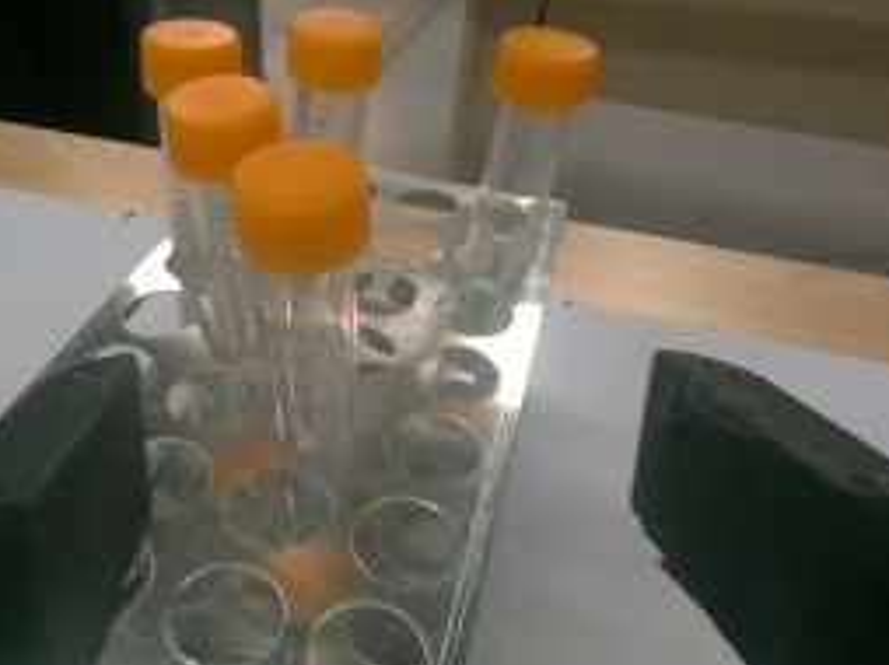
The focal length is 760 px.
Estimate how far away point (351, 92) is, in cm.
16.7
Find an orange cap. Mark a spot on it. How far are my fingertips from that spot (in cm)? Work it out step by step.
Where the fingertips would meet: at (399, 457), depth ≈ 11.2 cm
Orange cap: at (547, 54), depth ≈ 15.7 cm
Ahead = object depth − fingertip depth = 15.7 − 11.2 = 4.5 cm
Right of the fingertips ≈ 3.5 cm
Down from the fingertips ≈ -8.1 cm
Straight-line distance = √(ahead² + right² + down²) = √(4.5² + 3.5² + (-8.1)²) = 9.9 cm
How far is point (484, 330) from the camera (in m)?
0.176
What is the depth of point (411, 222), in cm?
21.1
